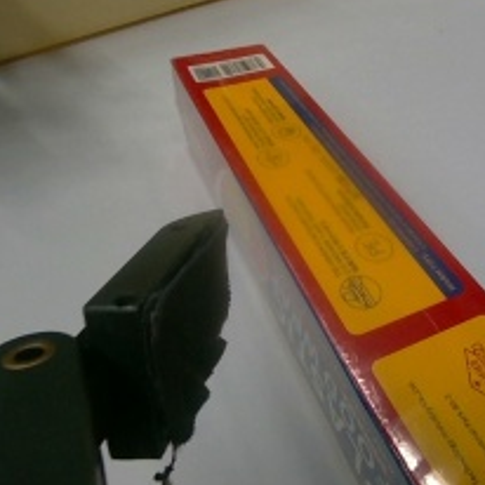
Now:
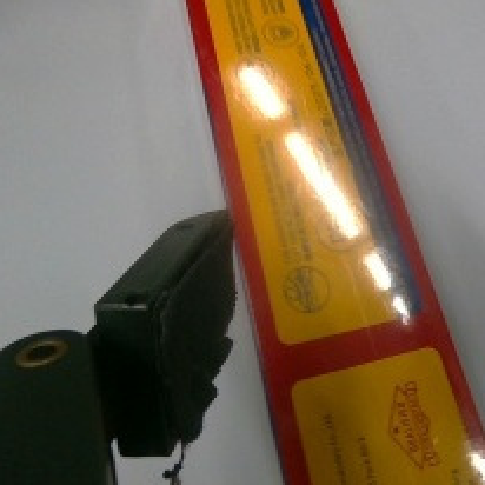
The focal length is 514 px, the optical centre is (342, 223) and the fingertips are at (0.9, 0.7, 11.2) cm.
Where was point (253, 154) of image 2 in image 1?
[286, 207]
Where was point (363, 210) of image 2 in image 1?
[390, 229]
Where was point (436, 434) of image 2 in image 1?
out of view
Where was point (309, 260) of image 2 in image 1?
[356, 271]
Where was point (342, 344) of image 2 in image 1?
[405, 326]
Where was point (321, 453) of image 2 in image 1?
[415, 416]
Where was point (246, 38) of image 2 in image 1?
[260, 139]
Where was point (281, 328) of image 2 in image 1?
[348, 323]
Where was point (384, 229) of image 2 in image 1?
[412, 239]
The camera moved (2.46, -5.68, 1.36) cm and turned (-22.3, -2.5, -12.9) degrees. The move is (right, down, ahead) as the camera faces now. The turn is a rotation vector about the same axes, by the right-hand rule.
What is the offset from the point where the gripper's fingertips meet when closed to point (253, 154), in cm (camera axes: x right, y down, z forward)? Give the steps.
In image 1: (286, 207)
Lens distortion: small
Corrected for the turn = (286, 207) rotated by (22.3, 2.5, 12.9) degrees = (334, -16)
Parallax in y = -16 − 154 = -170 px
Pixels from centre = -16 − 223 = -239 px
Depth = (focal length × move down − pixels from centre × move ahead) ÷ parallax = (514 × (-5.68) − (-239) × 1.36) ÷ (-170) = (-2919.52 − (-325.04)) ÷ (-170) = -2594.48 ÷ (-170) = 15.3 cm
Right of the camera = (x − centre x) × depth ÷ focal length = (253 − 342) × 15.3 ÷ 514 = -2.6 cm
Down from the camera = (y − centre y) × depth ÷ focal length = (154 − 223) × 15.3 ÷ 514 = -2.1 cm
From the fingertips = (right, down, depth) − fingertips = (-2.6, -2.1, 15.3) − (0.9, 0.7, 11.2) = (-3.5, -2.8, 4.1) cm
Between the fingers? no
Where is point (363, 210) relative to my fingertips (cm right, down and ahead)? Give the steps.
In image 1: (390, 229)
Lens distortion: small
Corrected for the turn = (390, 229) rotated by (22.3, 2.5, 12.9) degrees = (438, 35)
Parallax in y = 35 − 210 = -175 px
Pixels from centre = 35 − 223 = -188 px
Depth = (focal length × move down − pixels from centre × move ahead) ÷ parallax = (514 × (-5.68) − (-188) × 1.36) ÷ (-175) = (-2919.52 − (-255.68)) ÷ (-175) = -2663.84 ÷ (-175) = 15.2 cm
Right of the camera = (x − centre x) × depth ÷ focal length = (363 − 342) × 15.2 ÷ 514 = 0.6 cm
Down from the camera = (y − centre y) × depth ÷ focal length = (210 − 223) × 15.2 ÷ 514 = -0.4 cm
From the fingertips = (right, down, depth) − fingertips = (0.6, -0.4, 15.2) − (0.9, 0.7, 11.2) = (-0.3, -1.1, 4.0) cm
Between the fingers? no
